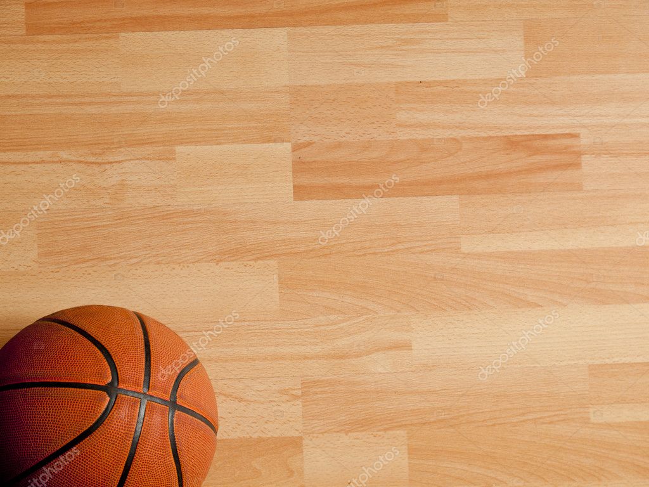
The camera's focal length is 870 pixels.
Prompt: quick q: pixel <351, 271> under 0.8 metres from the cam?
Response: No.

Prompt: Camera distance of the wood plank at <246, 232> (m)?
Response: 1.013 metres.

